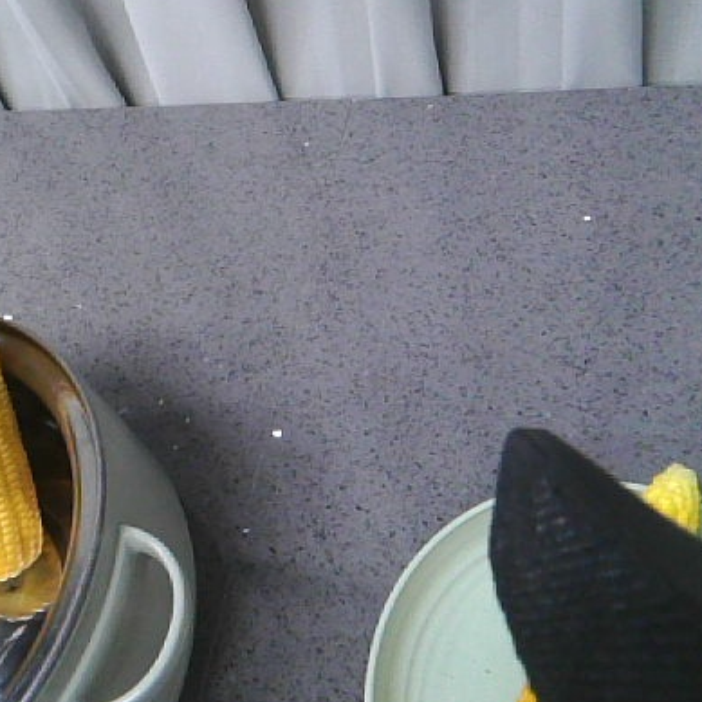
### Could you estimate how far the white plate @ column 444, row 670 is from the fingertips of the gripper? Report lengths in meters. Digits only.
0.329

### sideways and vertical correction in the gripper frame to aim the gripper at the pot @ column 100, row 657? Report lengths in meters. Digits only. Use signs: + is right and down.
-0.048, 0.180

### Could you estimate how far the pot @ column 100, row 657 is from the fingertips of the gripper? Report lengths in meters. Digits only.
0.242

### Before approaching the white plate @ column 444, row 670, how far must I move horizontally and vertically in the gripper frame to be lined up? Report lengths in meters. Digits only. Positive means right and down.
0.095, 0.238

